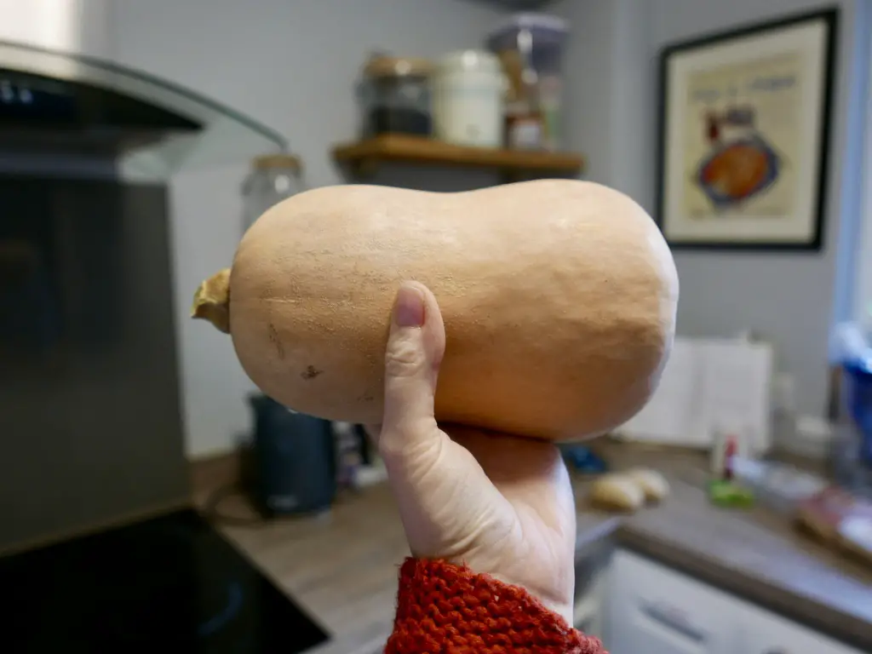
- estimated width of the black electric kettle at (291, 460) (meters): 0.2
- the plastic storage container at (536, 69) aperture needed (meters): 0.1
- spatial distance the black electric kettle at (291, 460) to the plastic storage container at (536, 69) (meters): 0.9
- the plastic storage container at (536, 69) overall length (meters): 0.3
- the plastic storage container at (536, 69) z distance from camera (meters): 1.7
